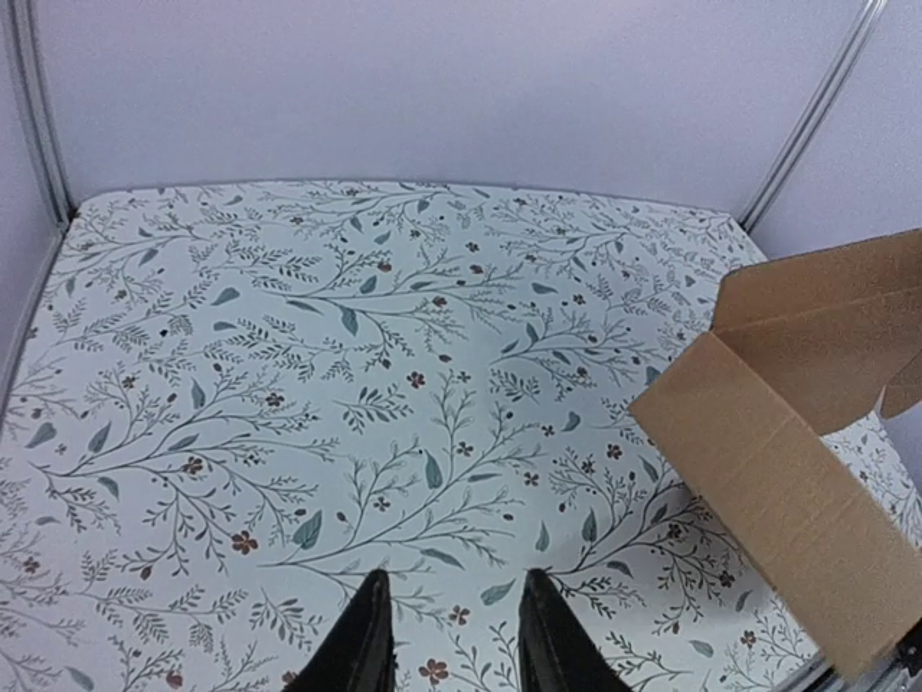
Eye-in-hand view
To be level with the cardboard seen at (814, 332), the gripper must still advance 169 mm.
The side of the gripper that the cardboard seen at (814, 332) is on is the right.
